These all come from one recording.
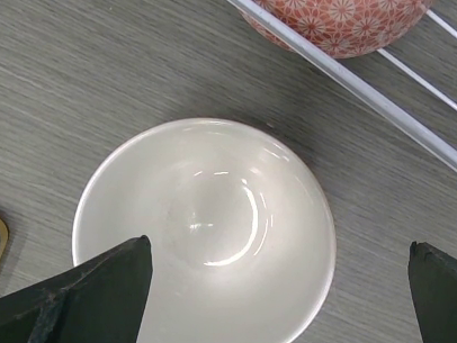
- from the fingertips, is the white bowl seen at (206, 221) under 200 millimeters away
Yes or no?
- yes
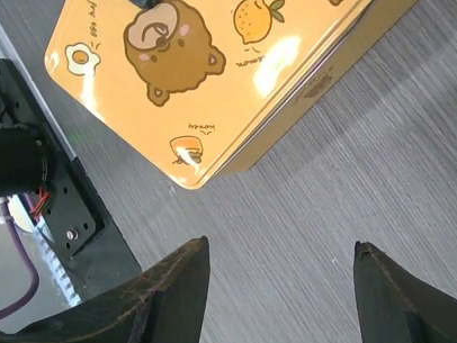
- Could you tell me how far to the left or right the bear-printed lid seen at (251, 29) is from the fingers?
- left 14 millimeters
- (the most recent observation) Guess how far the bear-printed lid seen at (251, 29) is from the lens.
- 208 millimeters
